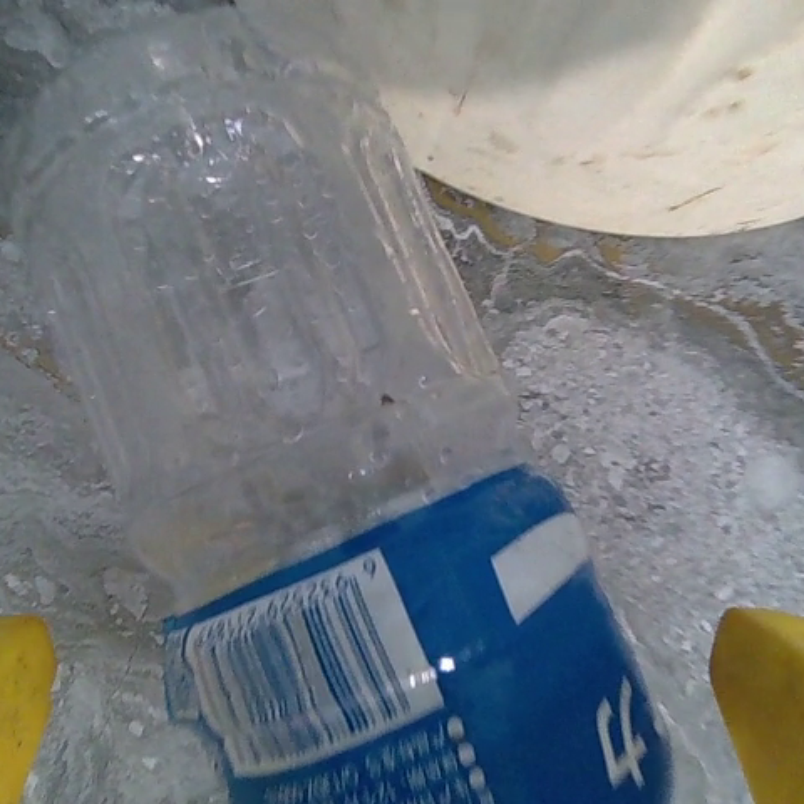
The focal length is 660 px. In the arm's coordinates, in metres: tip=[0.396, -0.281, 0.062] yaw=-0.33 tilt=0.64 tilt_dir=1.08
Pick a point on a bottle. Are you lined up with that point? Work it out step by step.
Bottle: at (392, 635)
Going straight down, the gripper lands at: (379, 650)
Error right in the picture ≈ -0.002 m
Error up in the picture ≈ 0.006 m
Picture right, in the arm's axes = (cos(yaw), sin(yaw)) = (cos(-0.33), sin(-0.33)) = (0.946, -0.324)
Picture up, in the arm's axes = (-sin(yaw), cos(yaw)) = (0.324, 0.946)
Move = error right * picture right + error up * picture up = -0.002 * (0.946, -0.324) + 0.006 * (0.324, 0.946) = (0.000, 0.006) m
New position = tip + move = (0.396, -0.281) + (0.000, 0.006) = (0.396, -0.275) m
Length of the move = sqrt(0.000^2 + 0.006^2) = 0.006 m
Lined up (within 0.02 m)? 0.006 < 0.02, so yes
